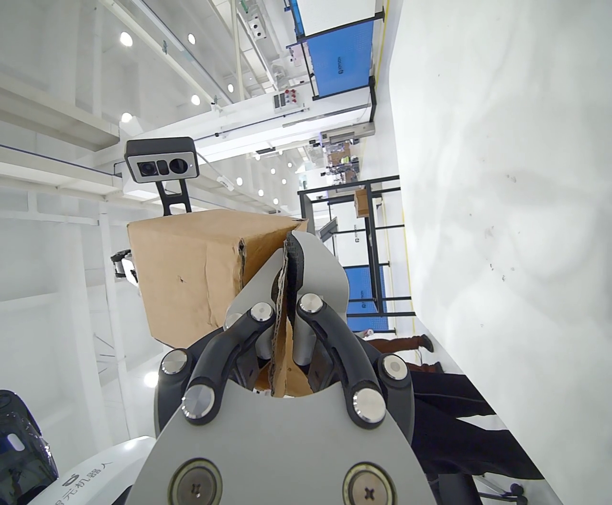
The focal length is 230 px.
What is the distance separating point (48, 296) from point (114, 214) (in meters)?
1.286

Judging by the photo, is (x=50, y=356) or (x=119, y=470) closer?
(x=119, y=470)

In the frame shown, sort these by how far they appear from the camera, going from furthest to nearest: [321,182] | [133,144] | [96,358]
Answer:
[321,182] > [96,358] > [133,144]

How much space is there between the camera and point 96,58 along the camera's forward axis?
2.805m

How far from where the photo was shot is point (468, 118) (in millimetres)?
239

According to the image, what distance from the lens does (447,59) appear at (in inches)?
10.14

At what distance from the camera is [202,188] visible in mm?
4365

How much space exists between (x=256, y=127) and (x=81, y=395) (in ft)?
13.218

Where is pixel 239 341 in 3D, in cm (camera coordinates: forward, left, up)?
(7.5, 2.0, -3.2)

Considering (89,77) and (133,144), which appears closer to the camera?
(133,144)

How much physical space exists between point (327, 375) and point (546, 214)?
202 millimetres

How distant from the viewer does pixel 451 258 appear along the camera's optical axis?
0.322 metres

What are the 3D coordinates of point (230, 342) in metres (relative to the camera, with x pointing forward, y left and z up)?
(0.074, 0.022, -0.031)

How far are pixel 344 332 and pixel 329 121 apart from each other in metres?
4.175

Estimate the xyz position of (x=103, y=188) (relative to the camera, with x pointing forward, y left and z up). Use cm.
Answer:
(289.1, 256.5, 73.6)

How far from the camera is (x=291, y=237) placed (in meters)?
0.121

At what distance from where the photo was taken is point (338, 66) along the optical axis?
319.3cm

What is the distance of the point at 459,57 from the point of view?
9.19 inches

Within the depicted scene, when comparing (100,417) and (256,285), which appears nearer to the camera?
(256,285)

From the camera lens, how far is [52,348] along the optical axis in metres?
2.221

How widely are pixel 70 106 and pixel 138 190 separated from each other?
1.193 meters

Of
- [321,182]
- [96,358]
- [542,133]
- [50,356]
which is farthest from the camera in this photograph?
[321,182]

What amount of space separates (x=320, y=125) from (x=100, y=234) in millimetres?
3610
